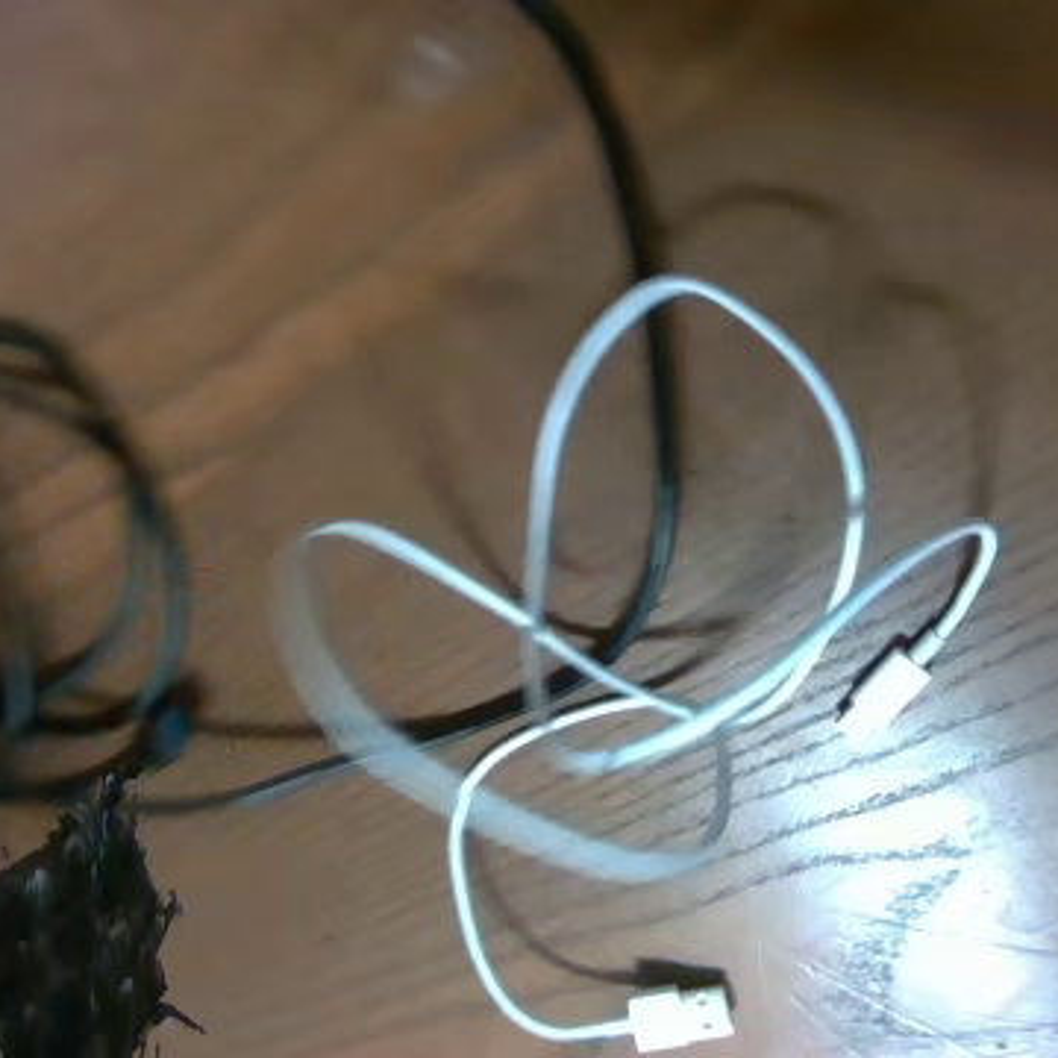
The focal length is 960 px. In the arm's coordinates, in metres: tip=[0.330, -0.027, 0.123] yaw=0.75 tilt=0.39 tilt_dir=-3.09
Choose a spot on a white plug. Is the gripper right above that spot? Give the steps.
White plug: pixel (671, 1015)
Going straight down, the gripper lands at: (773, 577)
Error right in the picture ≈ -0.023 m
Error up in the picture ≈ -0.123 m
Picture right, in the arm's axes = (cos(yaw), sin(yaw)) = (cos(0.75), sin(0.75)) = (0.732, 0.682)
Picture up, in the arm's axes = (-sin(yaw), cos(yaw)) = (-0.682, 0.732)
Move = error right · picture right + error up · picture up = -0.023 · (0.732, 0.682) + (-0.123) · (-0.682, 0.732) = (0.067, -0.106) m
Target = tip + move = (0.330, -0.027) + (0.067, -0.106) = (0.397, -0.133) m
Length of the move = √(0.067² + (-0.106)²) = 0.125 m
Lined up (within 0.02 m)? 0.125 ≥ 0.02, so no
